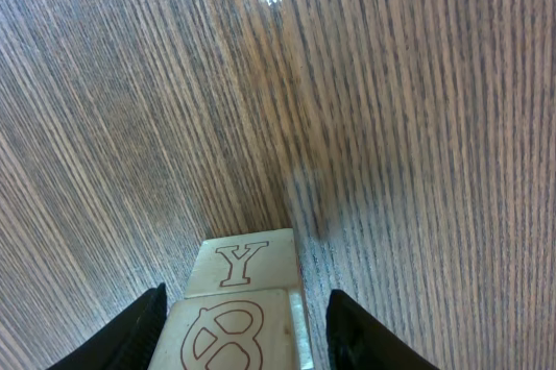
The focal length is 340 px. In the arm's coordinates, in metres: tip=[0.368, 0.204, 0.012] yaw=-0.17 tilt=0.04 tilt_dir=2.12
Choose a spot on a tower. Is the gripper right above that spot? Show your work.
Tower: at (241, 309)
Going straight down, the gripper lands at: (247, 258)
Gap right in the picture ≈ -0.001 m
Gap up in the picture ≈ 0.011 m (as if seen from straight overhead; perspective puts the point's pixel below the landing spot)
Picture right, in the arm's axes = (cos(yaw), sin(yaw)) = (cos(-0.17), sin(-0.17)) = (0.986, -0.169)
Picture up, in the arm's axes = (-sin(yaw), cos(yaw)) = (0.169, 0.986)
Move = gap right × picture right + gap up × picture up = -0.001 × (0.986, -0.169) + 0.011 × (0.169, 0.986) = (0.001, 0.011) m
New position = tip + move = (0.368, 0.204) + (0.001, 0.011) = (0.369, 0.215) m
Distance to move = √(0.001² + 0.011²) = 0.011 m
Lined up (within 0.02 m)? 0.011 < 0.02, so yes
